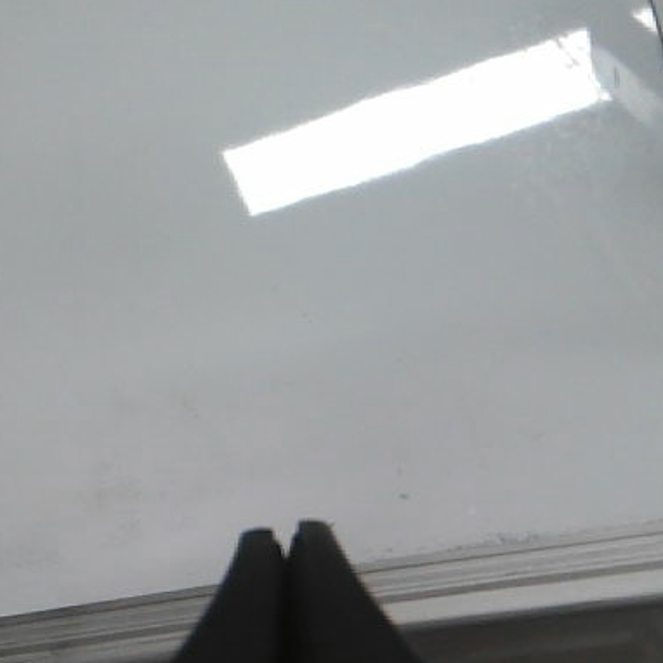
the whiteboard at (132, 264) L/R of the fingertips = left
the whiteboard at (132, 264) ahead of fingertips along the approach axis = 0.169 meters
